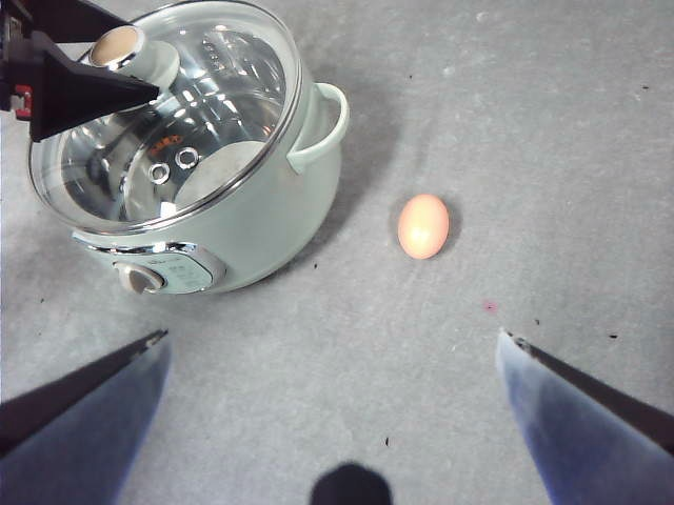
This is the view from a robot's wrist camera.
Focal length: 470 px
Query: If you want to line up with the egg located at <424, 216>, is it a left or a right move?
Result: Right, no doubt.
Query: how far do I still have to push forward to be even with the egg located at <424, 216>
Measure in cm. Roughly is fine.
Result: Approximately 26cm.
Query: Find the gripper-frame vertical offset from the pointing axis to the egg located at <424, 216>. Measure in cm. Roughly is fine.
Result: Move the gripper 4cm down.
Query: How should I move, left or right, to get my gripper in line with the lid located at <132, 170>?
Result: Left, I think.
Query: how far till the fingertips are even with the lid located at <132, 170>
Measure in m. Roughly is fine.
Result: Around 0.33m forward.
